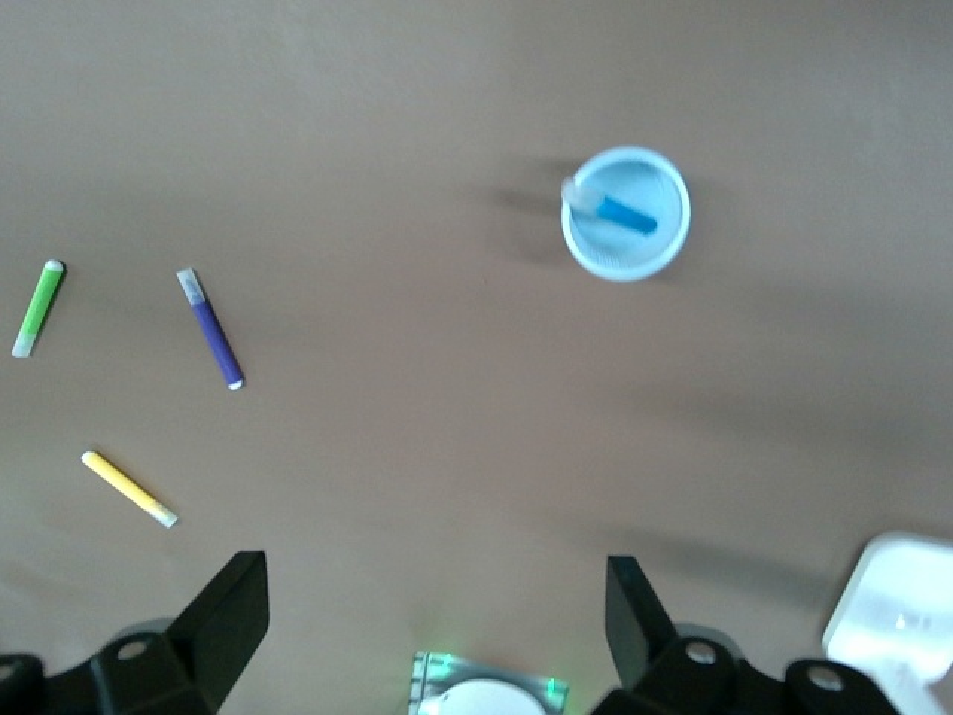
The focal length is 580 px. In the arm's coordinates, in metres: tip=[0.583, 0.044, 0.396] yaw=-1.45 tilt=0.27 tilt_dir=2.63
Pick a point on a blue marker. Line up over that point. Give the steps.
Blue marker: at (584, 200)
Where the gripper would land: (532, 284)
Error right in the picture ≈ 0.042 m
Error up in the picture ≈ 0.082 m
Picture right, in the arm's axes = (cos(yaw), sin(yaw)) = (cos(-1.45), sin(-1.45)) = (0.121, -0.993)
Picture up, in the arm's axes = (-sin(yaw), cos(yaw)) = (0.993, 0.121)
Move = error right × picture right + error up × picture up = 0.042 × (0.121, -0.993) + 0.082 × (0.993, 0.121) = (0.087, -0.032) m
Target = tip + move = (0.583, 0.044) + (0.087, -0.032) = (0.670, 0.012) m
Distance to move = √(0.087² + (-0.032)²) = 0.093 m
Lined up before the move (within 0.02 m)? 0.093 ≥ 0.02, so no
